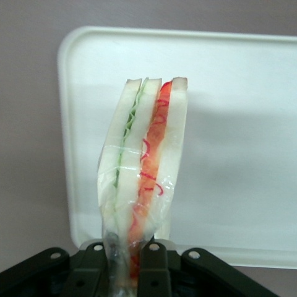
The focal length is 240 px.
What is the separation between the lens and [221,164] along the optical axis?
0.884 feet

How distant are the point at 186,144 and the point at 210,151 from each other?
2.7 centimetres

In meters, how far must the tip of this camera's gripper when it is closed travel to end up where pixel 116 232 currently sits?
0.04

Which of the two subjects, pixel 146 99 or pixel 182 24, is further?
pixel 182 24

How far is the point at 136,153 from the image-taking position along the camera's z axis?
0.443 ft

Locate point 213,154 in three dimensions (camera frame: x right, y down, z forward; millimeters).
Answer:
(72, 7, 266)

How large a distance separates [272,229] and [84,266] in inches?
10.56

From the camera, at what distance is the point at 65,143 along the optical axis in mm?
271

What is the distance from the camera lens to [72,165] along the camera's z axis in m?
0.28

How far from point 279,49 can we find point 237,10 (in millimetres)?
55

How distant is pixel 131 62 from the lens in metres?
0.24

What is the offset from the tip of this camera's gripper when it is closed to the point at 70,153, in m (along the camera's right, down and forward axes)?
(-0.078, -0.049, 0.111)

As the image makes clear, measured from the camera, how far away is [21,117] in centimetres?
26.6

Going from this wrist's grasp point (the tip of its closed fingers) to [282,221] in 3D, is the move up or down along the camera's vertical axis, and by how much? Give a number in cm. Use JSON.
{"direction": "down", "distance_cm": 3.5}

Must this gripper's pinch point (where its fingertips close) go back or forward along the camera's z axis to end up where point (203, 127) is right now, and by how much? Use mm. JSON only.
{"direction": "forward", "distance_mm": 94}

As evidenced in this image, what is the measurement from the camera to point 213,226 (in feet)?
0.97

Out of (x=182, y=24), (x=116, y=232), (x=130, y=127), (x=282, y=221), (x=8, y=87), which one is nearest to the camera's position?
(x=116, y=232)

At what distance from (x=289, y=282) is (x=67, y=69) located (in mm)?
386

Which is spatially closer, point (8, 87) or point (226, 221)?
point (8, 87)

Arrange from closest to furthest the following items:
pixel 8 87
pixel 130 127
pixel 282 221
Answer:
pixel 130 127 → pixel 8 87 → pixel 282 221

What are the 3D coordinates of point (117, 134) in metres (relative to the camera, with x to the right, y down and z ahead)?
(-0.018, -0.008, 0.142)

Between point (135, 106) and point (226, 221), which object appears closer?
point (135, 106)

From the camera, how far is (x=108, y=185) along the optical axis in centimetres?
12.9

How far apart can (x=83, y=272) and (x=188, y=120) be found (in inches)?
7.63

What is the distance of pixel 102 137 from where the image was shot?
0.875 feet

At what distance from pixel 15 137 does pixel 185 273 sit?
24.7 centimetres

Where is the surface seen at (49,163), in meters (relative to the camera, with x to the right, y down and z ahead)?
(-0.116, 0.018, 0.282)
